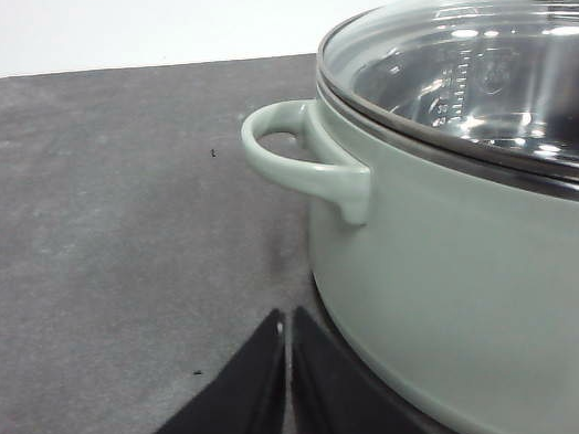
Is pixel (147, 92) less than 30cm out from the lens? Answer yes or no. No.
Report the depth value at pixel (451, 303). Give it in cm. 17.5cm.
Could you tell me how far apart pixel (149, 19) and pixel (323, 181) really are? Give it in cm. 57.7cm.
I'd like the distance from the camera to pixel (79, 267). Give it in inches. 13.4in.
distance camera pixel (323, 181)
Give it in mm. 183mm.
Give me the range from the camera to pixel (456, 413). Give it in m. 0.202m.
